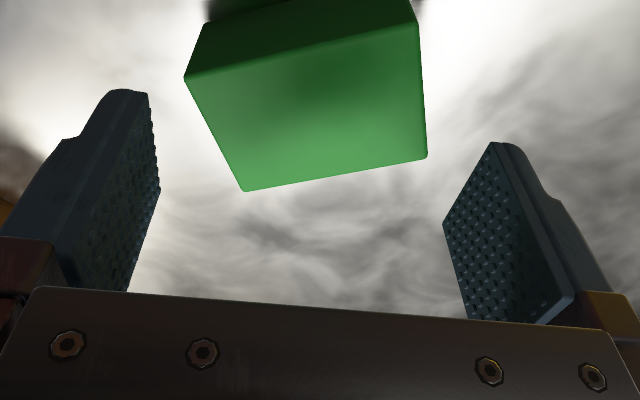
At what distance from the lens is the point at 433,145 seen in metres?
0.209

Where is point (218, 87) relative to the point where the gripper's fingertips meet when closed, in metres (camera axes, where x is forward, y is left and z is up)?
(0.007, 0.032, 0.026)

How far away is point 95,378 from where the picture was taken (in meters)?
0.055

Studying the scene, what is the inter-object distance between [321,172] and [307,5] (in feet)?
0.196

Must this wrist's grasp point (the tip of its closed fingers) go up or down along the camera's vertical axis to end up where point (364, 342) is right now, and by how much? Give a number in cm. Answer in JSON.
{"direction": "down", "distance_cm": 3.2}

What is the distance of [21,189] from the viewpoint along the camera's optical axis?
0.738 feet

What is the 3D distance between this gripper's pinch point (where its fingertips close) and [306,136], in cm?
2.6

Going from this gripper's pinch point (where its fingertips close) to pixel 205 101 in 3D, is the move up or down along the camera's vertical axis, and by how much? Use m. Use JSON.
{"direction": "up", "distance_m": 0.023}

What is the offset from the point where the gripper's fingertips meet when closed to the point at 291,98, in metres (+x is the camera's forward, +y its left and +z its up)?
(0.010, 0.009, 0.024)

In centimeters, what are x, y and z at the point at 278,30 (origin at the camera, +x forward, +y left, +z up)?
(14.1, 1.4, 5.6)

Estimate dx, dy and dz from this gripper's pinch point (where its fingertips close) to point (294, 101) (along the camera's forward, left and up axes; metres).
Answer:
(0.011, 0.008, 0.023)

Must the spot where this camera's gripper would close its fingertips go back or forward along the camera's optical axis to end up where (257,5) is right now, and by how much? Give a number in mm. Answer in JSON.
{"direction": "forward", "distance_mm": 28}

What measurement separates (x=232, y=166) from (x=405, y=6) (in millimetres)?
82

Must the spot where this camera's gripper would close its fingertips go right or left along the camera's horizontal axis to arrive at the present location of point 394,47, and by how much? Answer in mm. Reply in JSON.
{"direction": "right", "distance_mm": 23}

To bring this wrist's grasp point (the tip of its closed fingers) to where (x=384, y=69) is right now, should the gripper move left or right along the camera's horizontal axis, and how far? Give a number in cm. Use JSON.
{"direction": "right", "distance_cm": 2.1}

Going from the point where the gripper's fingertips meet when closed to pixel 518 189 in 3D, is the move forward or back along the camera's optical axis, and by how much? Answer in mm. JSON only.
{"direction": "back", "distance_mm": 21}

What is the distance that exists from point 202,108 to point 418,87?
7.2 cm

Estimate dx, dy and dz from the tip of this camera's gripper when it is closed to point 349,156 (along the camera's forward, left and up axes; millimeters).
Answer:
(29, -12, 6)

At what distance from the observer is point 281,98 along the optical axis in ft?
0.464

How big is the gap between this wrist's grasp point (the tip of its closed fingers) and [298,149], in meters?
0.028
